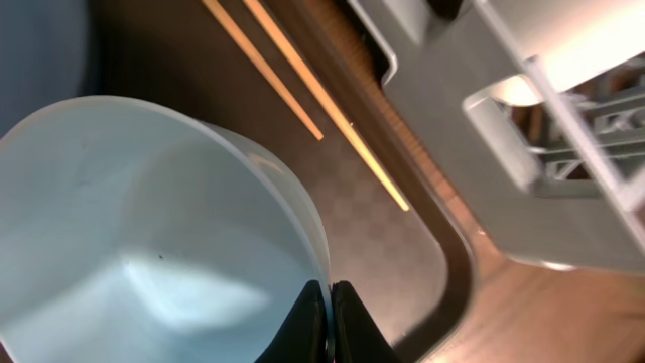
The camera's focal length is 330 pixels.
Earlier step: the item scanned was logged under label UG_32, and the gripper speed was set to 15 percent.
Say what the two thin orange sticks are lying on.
A dark brown tray
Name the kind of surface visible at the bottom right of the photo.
A brown, wood-like surface
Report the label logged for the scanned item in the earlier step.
UG_32
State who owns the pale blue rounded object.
Can't tell from the photo
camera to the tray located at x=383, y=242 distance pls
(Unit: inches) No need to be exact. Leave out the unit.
8
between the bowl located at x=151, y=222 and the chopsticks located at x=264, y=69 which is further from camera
chopsticks
